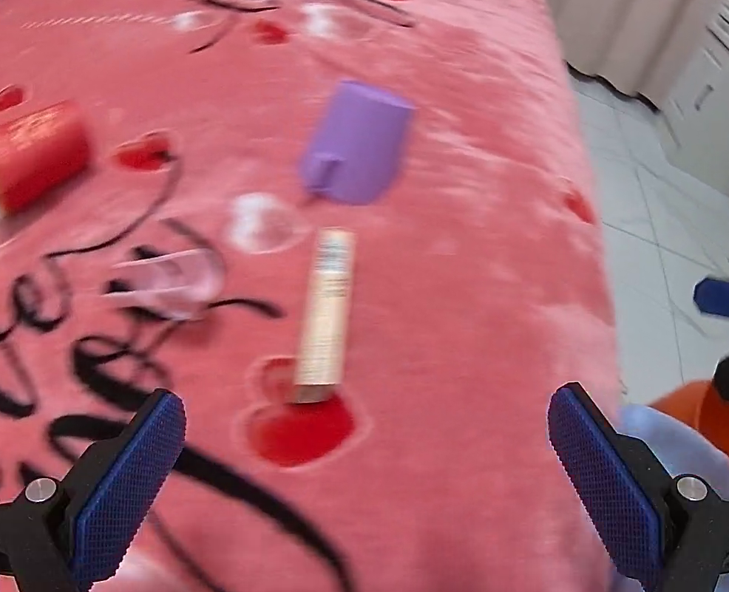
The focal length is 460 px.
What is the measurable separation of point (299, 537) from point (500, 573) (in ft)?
0.32

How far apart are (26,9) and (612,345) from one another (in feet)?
2.77

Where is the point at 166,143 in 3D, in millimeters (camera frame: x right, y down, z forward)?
(-148, -112, 304)

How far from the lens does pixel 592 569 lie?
20.0 centimetres

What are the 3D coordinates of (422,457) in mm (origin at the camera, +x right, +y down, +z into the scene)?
(28, 79, 212)

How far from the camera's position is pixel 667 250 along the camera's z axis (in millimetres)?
1152

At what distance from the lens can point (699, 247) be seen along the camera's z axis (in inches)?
47.43

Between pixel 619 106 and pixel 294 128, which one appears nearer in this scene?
pixel 294 128

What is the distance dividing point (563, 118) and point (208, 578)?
0.51m

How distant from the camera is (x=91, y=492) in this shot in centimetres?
6.6

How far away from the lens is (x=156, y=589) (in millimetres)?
156

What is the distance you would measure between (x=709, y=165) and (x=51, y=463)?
2.03 metres

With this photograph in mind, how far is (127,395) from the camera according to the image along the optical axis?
0.674ft

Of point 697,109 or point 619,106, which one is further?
point 619,106

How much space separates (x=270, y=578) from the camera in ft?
0.55

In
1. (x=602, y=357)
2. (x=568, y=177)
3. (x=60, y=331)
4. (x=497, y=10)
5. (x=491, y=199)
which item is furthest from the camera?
(x=497, y=10)

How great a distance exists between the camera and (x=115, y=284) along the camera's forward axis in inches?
9.34

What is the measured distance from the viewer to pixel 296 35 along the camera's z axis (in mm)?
420

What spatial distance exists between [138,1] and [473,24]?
44.9 centimetres

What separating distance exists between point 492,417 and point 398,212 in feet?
0.47

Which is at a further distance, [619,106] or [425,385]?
[619,106]

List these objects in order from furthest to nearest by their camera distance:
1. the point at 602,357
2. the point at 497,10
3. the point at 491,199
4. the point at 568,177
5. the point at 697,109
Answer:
1. the point at 697,109
2. the point at 497,10
3. the point at 568,177
4. the point at 491,199
5. the point at 602,357

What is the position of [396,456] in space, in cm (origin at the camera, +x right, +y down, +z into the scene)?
(1.5, 7.8, 21.1)
